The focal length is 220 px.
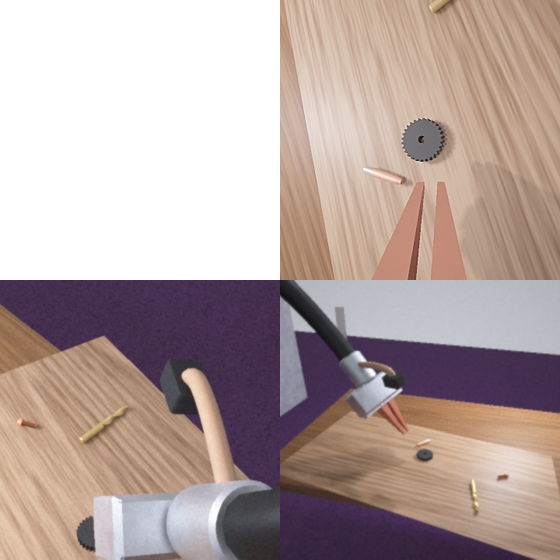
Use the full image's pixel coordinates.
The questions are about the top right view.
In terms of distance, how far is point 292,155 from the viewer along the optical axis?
0.280 m

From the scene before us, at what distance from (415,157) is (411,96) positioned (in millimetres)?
66

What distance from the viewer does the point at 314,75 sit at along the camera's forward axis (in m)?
0.285

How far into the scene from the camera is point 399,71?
0.795 feet

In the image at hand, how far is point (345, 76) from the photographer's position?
0.877 feet

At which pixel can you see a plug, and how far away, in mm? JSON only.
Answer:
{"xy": [384, 175], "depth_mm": 222}

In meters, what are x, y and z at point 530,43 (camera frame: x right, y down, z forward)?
(0.103, -0.090, 0.194)

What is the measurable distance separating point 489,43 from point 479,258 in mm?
199

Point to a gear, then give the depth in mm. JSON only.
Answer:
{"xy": [429, 143], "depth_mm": 209}

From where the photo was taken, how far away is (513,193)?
7.21 inches

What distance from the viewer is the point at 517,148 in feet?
0.612

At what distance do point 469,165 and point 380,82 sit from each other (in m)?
0.132

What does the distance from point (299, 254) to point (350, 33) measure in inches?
9.99

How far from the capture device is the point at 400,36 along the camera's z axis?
24.8cm

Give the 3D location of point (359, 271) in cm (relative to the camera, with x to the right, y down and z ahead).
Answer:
(-5.7, 12.9, 22.7)

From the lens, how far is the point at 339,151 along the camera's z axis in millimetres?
256
